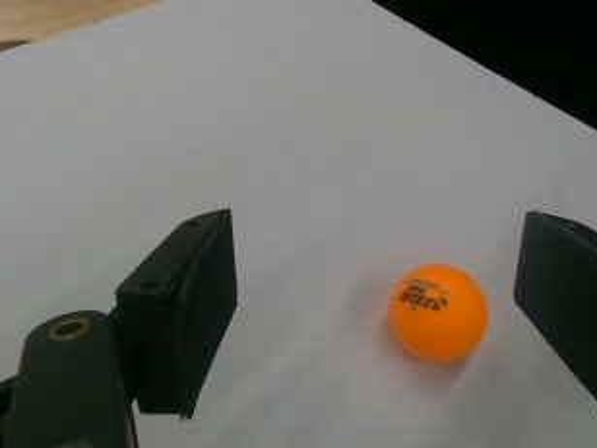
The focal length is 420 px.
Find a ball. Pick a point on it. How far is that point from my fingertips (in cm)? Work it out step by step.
Where the fingertips would meet: pixel (370, 240), depth ≈ 11.2 cm
Ball: pixel (439, 313), depth ≈ 15.8 cm
Ahead = object depth − fingertip depth = 15.8 − 11.2 = 4.6 cm
Right of the fingertips ≈ 3.0 cm
Down from the fingertips ≈ 2.8 cm
Straight-line distance = √(ahead² + right² + down²) = √(4.6² + 3.0² + 2.8²) = 6.2 cm
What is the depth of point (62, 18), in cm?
30.7
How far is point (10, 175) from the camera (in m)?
0.200
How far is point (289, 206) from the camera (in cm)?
21.9
